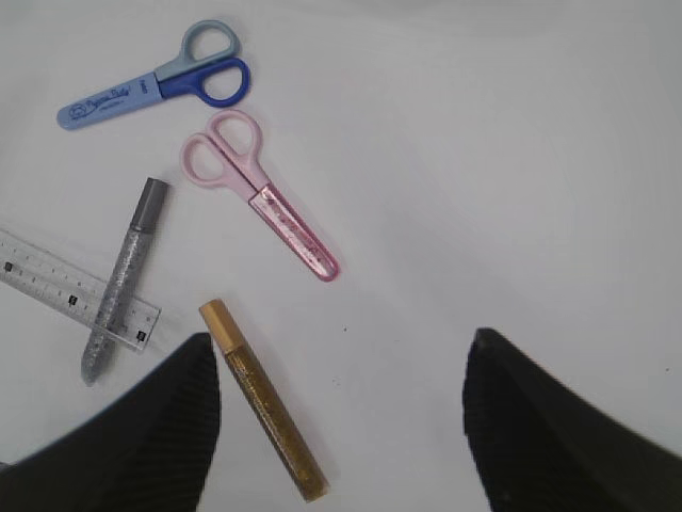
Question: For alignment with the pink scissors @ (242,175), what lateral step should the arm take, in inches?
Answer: 2 in to the left

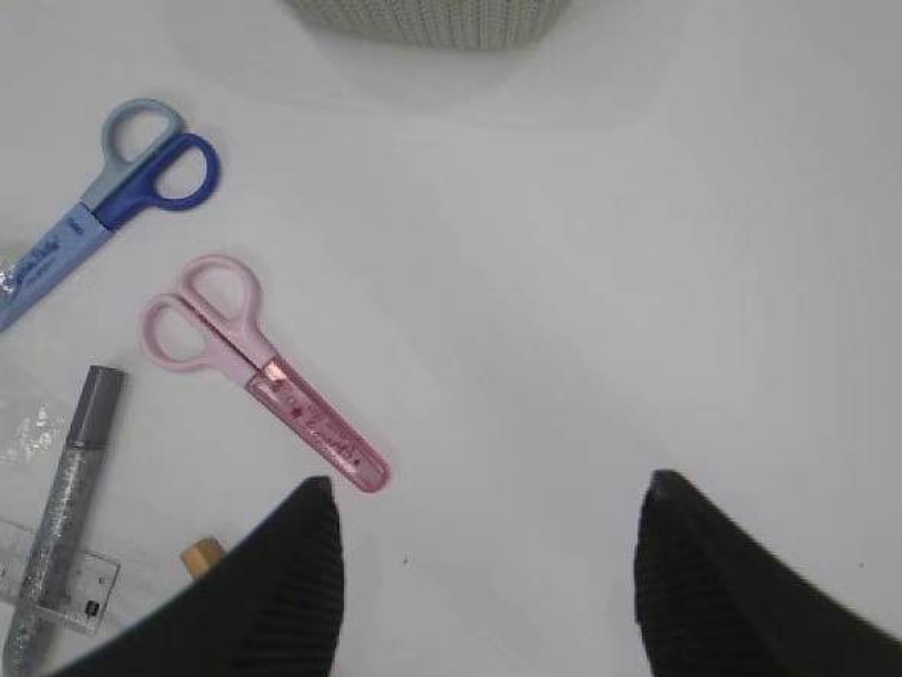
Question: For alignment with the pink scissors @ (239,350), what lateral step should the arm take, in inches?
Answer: 4 in to the left

